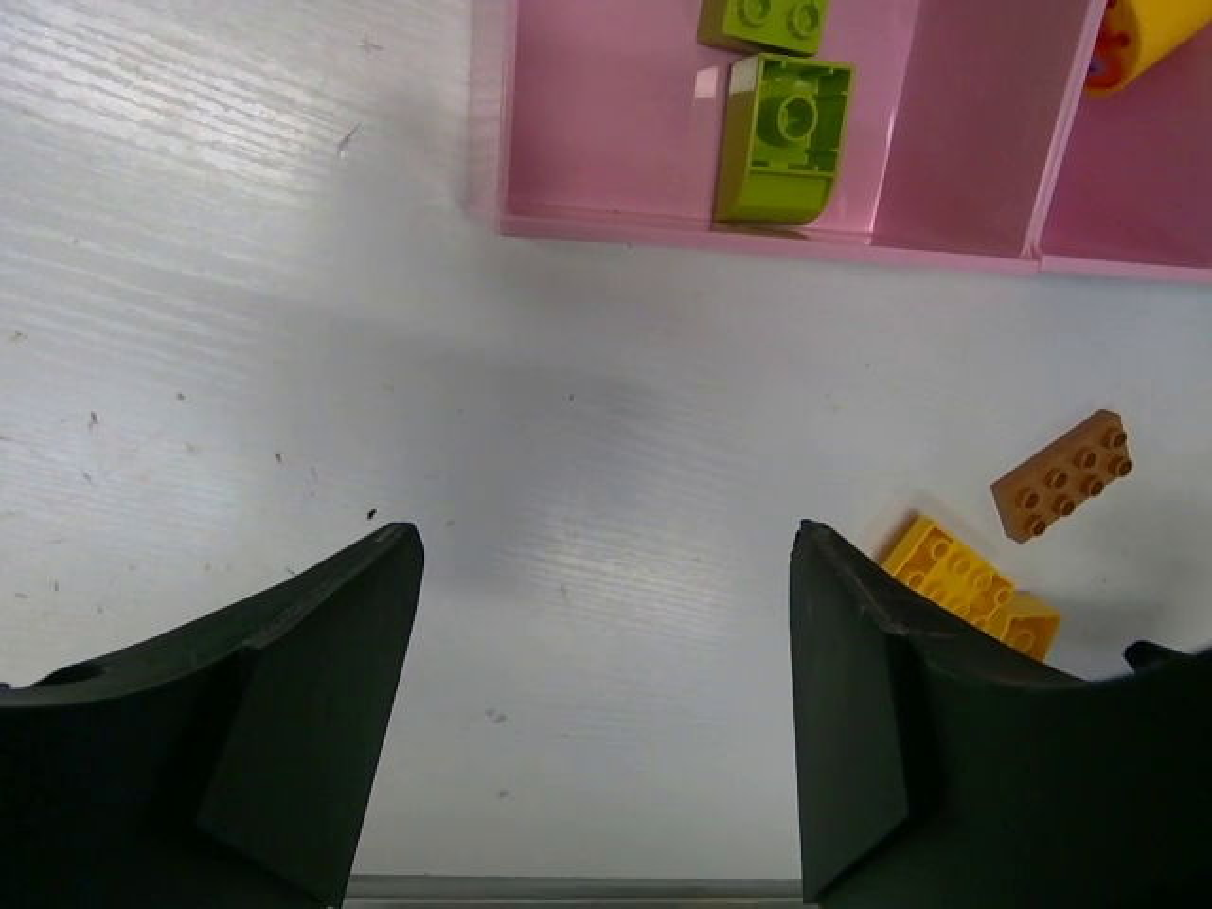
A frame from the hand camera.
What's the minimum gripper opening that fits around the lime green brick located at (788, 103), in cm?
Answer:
3.6
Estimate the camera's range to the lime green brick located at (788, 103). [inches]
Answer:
8.7
